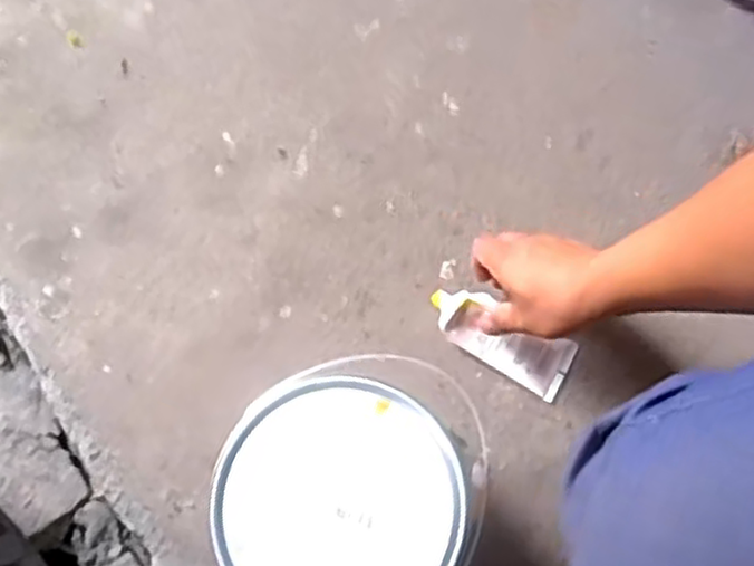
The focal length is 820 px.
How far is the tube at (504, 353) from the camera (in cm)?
67.3
